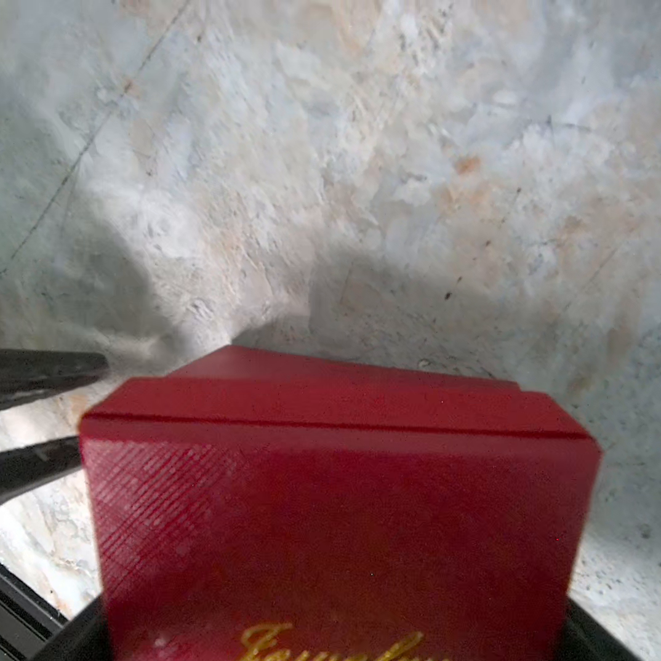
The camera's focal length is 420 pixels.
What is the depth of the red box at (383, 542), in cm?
7.3
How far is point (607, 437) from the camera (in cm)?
10.0
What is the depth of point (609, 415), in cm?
9.8
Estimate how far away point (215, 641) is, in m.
0.08
